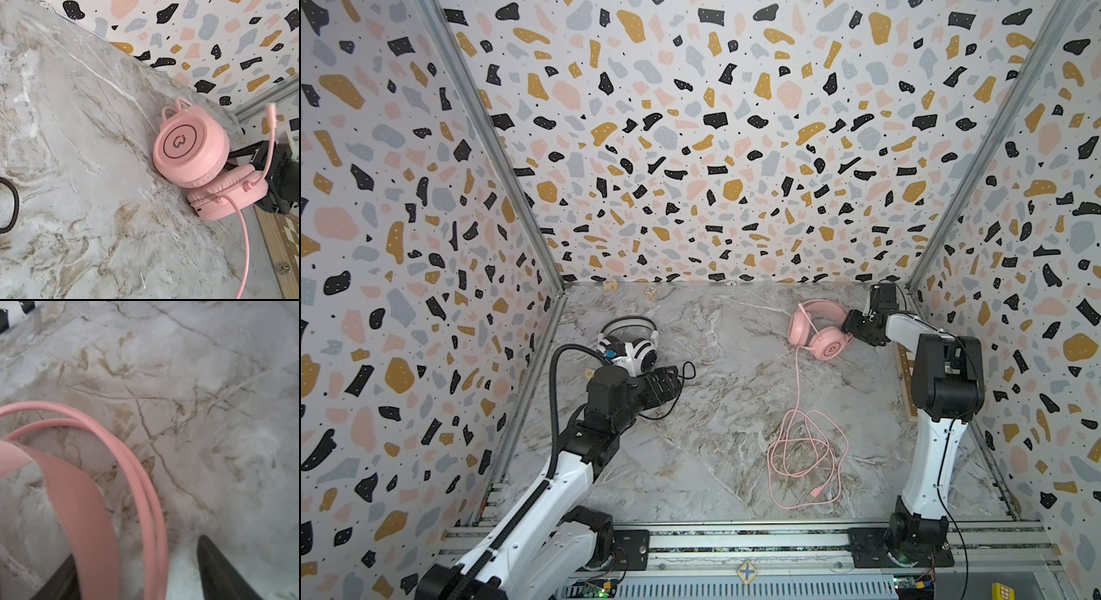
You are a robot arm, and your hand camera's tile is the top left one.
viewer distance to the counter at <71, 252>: 320 millimetres
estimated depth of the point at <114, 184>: 425 millimetres
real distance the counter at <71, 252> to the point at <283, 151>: 377 millimetres
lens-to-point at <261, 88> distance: 928 millimetres
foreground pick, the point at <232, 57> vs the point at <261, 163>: the point at <261, 163>
